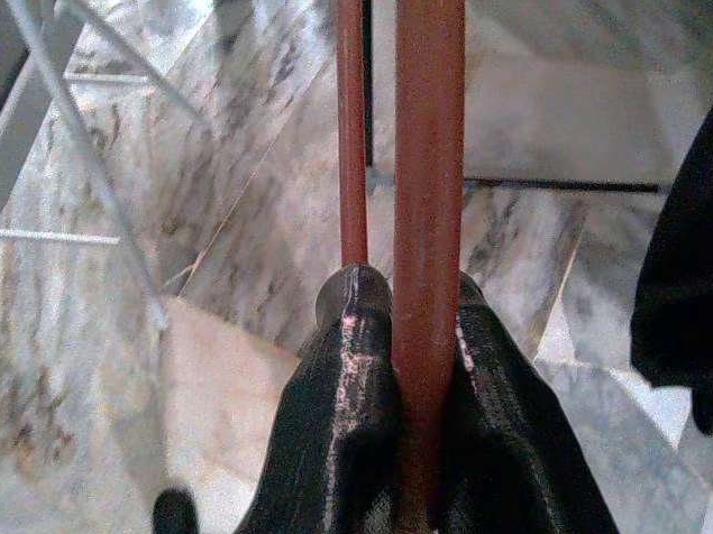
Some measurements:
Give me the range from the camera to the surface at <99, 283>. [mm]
851mm or so.
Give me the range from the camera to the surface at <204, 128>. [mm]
935mm or so.
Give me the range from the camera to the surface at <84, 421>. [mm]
782mm or so.
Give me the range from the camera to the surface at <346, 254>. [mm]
137mm or so.
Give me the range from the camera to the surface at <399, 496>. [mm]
61mm or so.
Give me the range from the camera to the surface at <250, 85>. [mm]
960mm or so.
